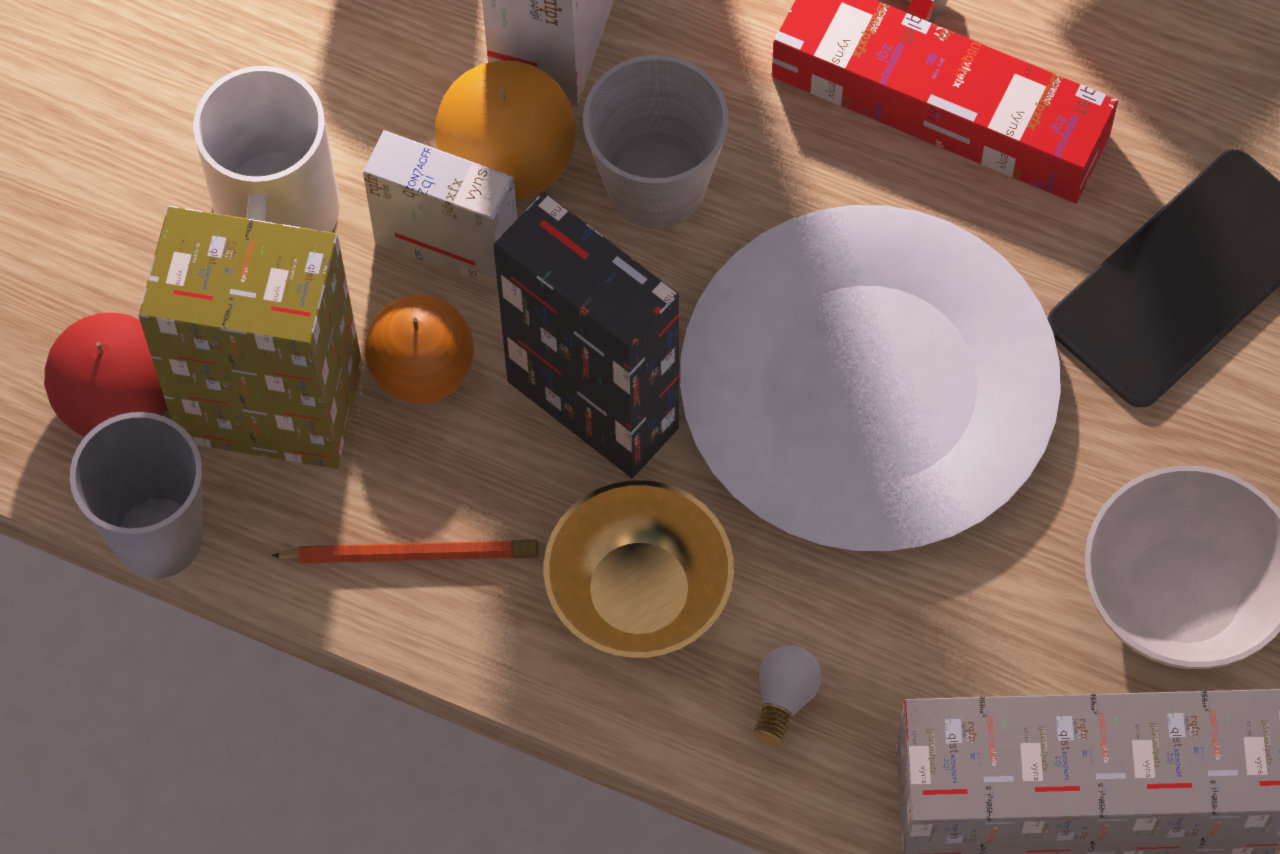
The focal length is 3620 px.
i need the depth for the box at [253, 335]
In m, please. Number only.
=> 1.83
What distance is the phone at [1177, 281] from the camera at (m)? Number only.
=> 2.01
Estimate depth: the pencil at [412, 551]. In m, please. Number only.
=> 1.95
The bulb at [785, 690] is how far from the camera (m)? Number only.
=> 1.90
How far into the scene is the point at [924, 115], counting from the camera (m)? Number only.
=> 2.03
Please report the distance between the lens and the point at [773, 465]. In m, please. Number only.
=> 1.97
How far away from the viewer does the point at [1039, 651] sit (m)? Number only.
=> 1.93
